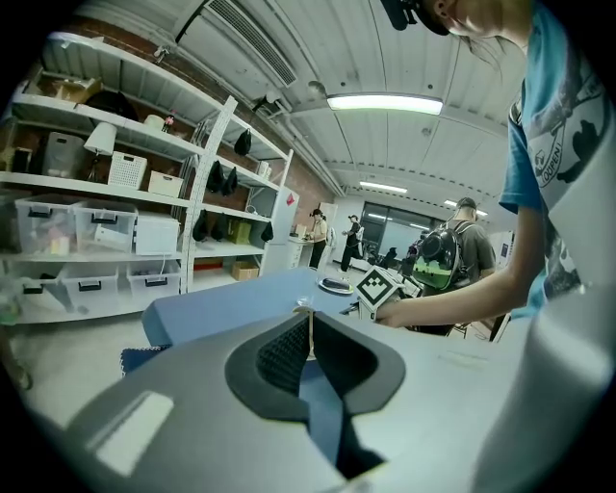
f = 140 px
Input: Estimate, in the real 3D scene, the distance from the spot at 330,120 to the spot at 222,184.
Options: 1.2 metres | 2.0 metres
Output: 2.0 metres
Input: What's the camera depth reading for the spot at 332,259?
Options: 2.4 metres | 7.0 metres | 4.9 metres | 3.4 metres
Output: 4.9 metres
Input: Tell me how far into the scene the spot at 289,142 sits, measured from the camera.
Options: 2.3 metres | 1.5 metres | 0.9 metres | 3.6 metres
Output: 2.3 metres
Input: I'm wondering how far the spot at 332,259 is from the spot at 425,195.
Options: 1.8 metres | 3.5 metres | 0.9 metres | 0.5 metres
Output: 3.5 metres
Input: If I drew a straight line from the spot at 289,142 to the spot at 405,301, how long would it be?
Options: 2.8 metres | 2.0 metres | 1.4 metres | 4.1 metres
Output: 2.8 metres
